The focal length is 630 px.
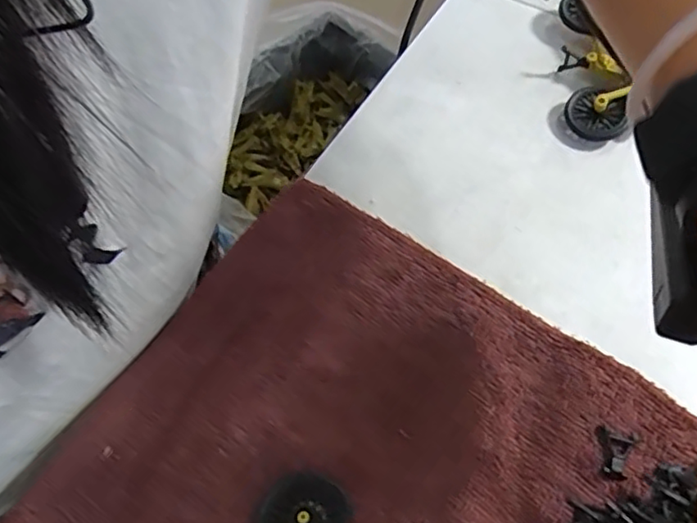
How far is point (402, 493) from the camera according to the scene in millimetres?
268

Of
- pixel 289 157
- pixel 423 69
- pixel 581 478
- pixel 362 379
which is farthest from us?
pixel 289 157

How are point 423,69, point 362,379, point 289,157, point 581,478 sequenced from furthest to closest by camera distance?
point 289,157 → point 423,69 → point 362,379 → point 581,478

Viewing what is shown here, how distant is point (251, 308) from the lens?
31.7 cm

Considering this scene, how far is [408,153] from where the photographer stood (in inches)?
14.62

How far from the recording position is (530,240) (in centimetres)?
33.3

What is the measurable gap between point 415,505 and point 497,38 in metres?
0.306

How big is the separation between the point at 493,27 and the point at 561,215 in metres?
0.160

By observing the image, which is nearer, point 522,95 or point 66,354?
point 66,354

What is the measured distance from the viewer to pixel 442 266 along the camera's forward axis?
32.2 centimetres

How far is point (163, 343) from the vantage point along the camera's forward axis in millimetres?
307

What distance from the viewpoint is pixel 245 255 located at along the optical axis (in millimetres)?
331

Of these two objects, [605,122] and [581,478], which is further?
[605,122]

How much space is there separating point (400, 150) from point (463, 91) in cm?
6.3

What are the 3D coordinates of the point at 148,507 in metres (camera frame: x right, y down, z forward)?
(-0.083, 0.103, 0.270)

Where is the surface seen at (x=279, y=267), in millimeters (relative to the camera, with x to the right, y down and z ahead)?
(-35, 3, 327)

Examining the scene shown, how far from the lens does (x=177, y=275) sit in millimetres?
289

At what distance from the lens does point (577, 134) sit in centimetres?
36.6

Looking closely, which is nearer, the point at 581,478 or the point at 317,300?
the point at 581,478

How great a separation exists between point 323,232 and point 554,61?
0.199 metres

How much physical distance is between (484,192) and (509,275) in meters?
0.057

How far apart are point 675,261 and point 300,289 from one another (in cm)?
18.2

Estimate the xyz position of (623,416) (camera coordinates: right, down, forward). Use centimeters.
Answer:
(12.3, 6.9, 27.3)
